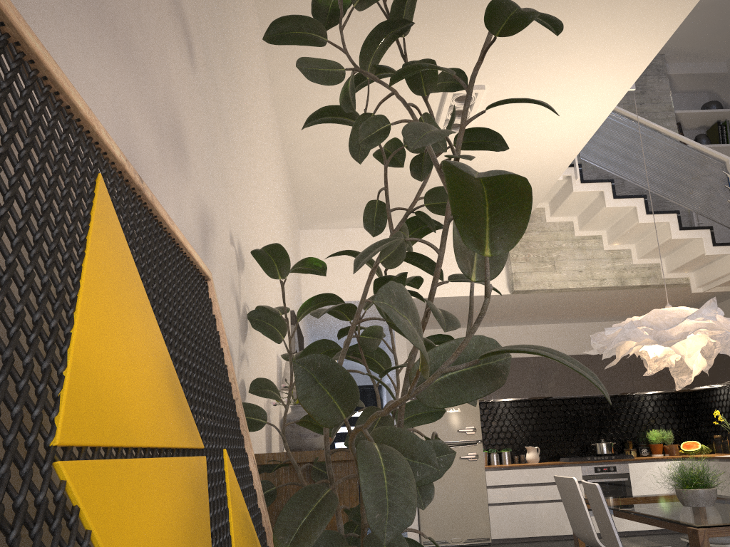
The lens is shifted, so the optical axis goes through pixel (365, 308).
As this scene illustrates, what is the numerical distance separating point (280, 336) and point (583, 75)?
301 centimetres

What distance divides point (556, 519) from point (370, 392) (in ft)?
14.6

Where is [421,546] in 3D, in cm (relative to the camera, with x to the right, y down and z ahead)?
(17, 70, 186)

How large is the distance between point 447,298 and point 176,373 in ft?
19.9

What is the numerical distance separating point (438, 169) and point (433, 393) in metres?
0.63

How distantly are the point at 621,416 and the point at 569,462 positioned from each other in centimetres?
128

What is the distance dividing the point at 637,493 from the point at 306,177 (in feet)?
18.1

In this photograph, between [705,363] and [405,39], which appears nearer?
[405,39]

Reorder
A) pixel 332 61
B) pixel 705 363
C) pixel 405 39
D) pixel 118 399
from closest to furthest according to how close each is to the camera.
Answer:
pixel 118 399 < pixel 332 61 < pixel 405 39 < pixel 705 363

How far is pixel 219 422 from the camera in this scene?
117cm

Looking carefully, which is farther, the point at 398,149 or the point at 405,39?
the point at 405,39

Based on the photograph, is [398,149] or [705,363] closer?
[398,149]

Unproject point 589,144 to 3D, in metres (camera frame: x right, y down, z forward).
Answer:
(2.16, -1.57, 6.06)

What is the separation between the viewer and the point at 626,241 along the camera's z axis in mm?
6679

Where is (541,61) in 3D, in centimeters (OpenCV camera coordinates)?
(114, -159, 407)

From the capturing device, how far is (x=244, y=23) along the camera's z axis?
2923mm

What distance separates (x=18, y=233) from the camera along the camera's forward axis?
511 mm

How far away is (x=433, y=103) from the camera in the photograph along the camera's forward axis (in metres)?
4.50

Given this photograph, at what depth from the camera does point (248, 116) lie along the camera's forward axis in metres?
2.91

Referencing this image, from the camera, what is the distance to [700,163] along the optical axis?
19.9ft

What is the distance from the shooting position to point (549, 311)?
25.8 feet

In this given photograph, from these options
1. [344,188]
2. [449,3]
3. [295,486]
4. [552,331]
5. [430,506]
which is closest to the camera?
[295,486]

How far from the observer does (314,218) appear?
6580 millimetres
